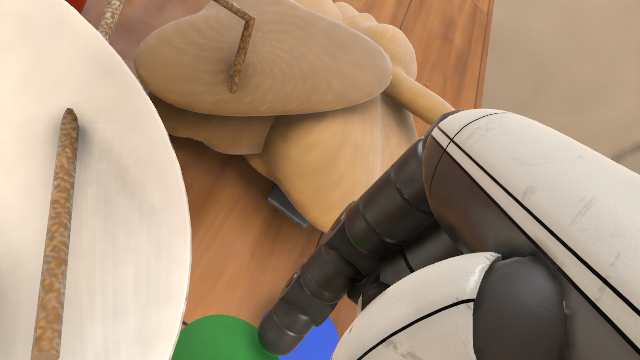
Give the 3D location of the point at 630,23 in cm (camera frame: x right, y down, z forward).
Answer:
(112.6, -56.7, 200.8)

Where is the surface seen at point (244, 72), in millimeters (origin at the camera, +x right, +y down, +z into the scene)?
(-53, -76, 391)

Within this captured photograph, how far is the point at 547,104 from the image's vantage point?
2304mm

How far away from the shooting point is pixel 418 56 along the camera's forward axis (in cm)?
70.1

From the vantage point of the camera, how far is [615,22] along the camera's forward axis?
2020mm

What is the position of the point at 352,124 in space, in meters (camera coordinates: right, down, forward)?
(0.026, -0.045, 0.444)

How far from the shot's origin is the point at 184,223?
0.217 metres

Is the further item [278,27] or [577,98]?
[577,98]

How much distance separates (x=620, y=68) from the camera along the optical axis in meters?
2.123

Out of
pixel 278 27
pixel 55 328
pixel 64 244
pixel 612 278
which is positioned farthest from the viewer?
pixel 278 27

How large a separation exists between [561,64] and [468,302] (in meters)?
2.321

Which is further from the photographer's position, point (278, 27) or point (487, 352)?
point (278, 27)

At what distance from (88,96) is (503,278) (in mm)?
203

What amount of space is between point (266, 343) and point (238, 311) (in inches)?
5.20

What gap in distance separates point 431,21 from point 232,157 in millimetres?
465

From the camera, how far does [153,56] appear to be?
1.184ft

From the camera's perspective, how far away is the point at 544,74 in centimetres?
222.3

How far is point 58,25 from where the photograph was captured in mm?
237

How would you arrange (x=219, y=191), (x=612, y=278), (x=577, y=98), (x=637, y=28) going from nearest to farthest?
1. (x=612, y=278)
2. (x=219, y=191)
3. (x=637, y=28)
4. (x=577, y=98)

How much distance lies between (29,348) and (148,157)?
0.097 meters

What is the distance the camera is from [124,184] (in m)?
0.238

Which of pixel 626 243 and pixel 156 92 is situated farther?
pixel 156 92

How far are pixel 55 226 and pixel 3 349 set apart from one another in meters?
0.088
